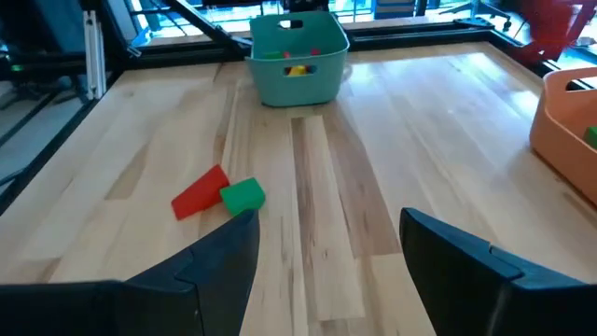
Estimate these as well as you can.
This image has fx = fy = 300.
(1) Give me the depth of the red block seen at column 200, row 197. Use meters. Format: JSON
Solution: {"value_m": 0.311}
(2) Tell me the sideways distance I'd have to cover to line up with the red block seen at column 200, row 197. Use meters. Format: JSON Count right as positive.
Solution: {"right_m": -0.118}
